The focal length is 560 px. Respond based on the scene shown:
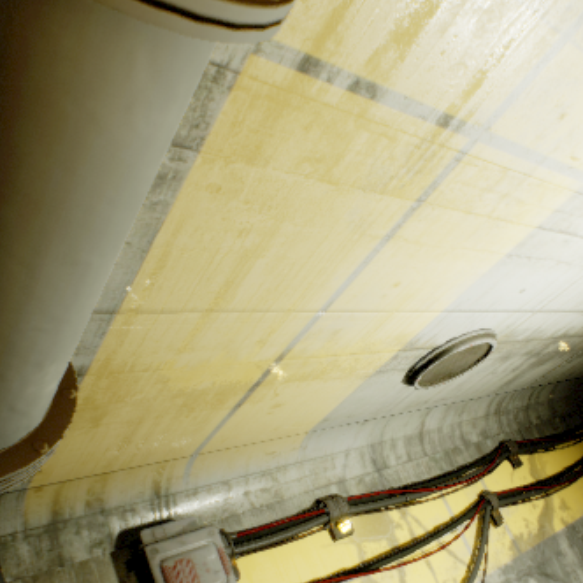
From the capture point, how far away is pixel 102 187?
1.06 metres

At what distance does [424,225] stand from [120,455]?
232cm

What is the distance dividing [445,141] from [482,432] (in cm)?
522

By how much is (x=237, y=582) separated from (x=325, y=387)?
1.60 metres

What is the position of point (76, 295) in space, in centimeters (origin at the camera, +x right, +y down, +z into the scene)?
(-44, 2, 129)

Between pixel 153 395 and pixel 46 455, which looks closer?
pixel 46 455

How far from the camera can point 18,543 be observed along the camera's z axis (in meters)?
3.53

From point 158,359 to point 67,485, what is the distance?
4.66ft

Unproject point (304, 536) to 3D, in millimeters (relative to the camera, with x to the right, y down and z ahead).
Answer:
(106, 2034, 4446)

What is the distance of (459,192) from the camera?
2.54 m

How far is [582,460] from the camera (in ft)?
23.6

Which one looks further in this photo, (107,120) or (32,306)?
(32,306)

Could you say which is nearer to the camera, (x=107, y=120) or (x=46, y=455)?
(x=107, y=120)

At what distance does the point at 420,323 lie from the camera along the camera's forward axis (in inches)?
144

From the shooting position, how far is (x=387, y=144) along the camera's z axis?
2.12 metres

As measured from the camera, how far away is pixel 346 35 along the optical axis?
1.70 metres

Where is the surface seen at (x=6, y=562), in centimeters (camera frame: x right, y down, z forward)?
(-168, 164, 346)

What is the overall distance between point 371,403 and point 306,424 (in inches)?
24.5

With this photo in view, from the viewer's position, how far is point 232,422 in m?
3.83

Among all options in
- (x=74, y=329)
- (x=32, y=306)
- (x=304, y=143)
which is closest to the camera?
(x=32, y=306)

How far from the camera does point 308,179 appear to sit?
2123 mm

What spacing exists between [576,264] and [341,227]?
2333mm

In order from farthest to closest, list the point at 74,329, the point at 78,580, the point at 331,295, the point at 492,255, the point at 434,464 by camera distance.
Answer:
the point at 434,464
the point at 78,580
the point at 492,255
the point at 331,295
the point at 74,329
